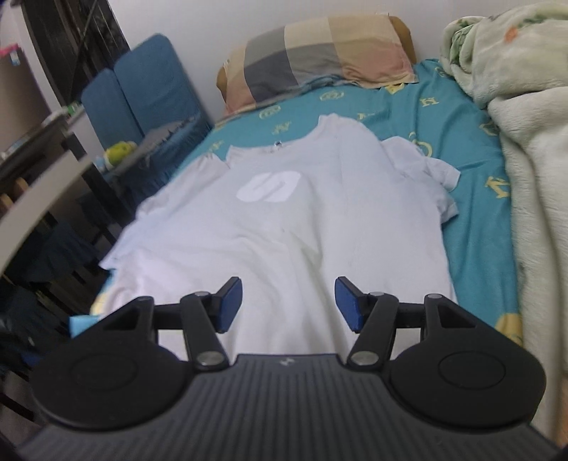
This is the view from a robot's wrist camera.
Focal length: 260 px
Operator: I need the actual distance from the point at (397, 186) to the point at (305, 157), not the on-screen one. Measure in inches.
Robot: 7.3 in
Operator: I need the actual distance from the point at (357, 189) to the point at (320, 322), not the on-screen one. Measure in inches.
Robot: 6.7 in
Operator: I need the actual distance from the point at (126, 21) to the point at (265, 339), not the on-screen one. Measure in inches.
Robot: 61.9 in
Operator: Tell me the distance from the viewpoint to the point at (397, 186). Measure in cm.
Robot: 28.0 cm
